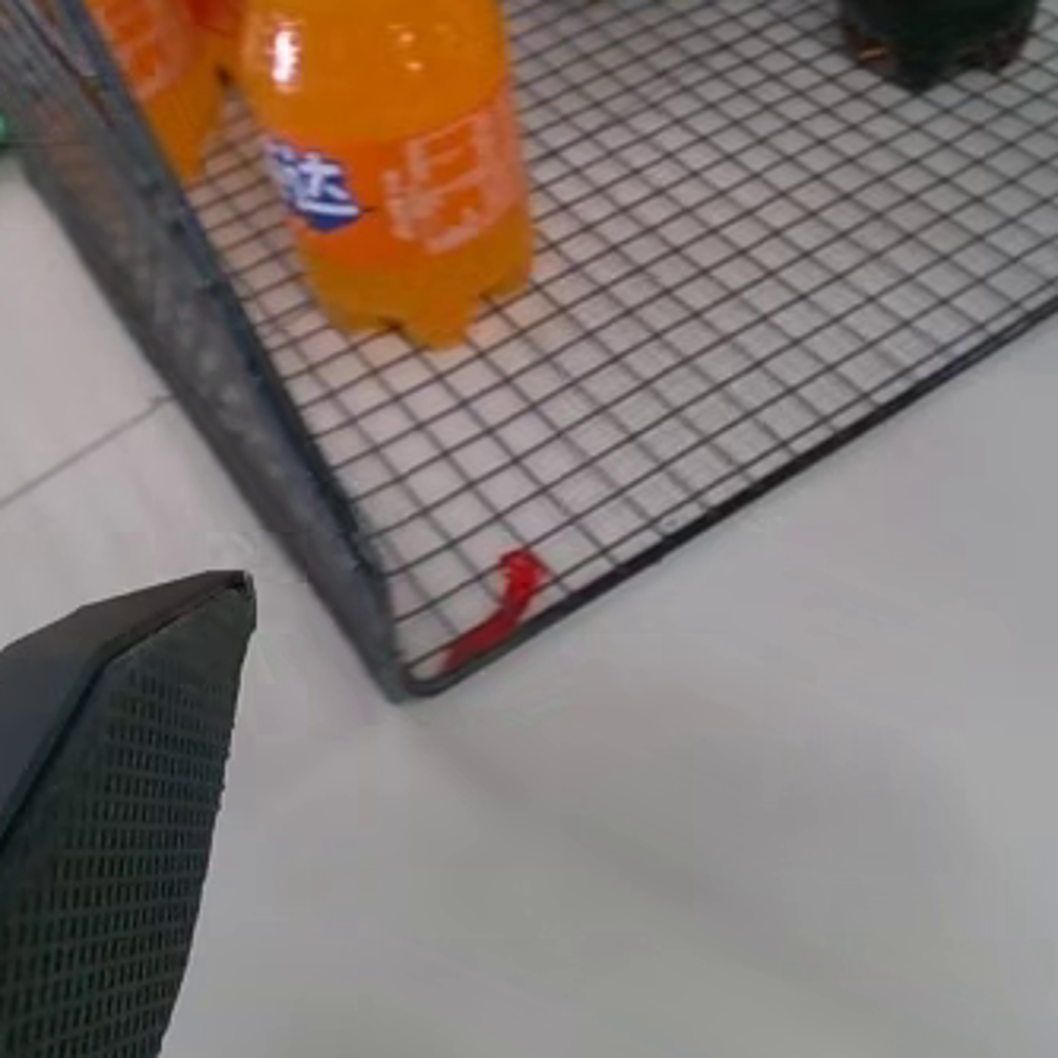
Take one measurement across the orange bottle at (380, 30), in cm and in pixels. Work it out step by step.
Physical size ≈ 5.8 cm
Endpoints: (240, 58), (498, 8)
Size in the image = √((498 − 240)² + (58 − 8)²) = 263 px
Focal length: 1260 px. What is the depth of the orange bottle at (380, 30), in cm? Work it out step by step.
Depth = focal length × physical size / size in the image = 1260 × 5.8 / 263 = 27.8 cm
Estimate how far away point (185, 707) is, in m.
0.089
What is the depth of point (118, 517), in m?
0.301
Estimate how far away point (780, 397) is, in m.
0.298
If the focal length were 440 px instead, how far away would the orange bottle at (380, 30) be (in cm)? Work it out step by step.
Depth = focal length × physical size / size in the image = 440 × 5.8 / 263 = 9.7 cm
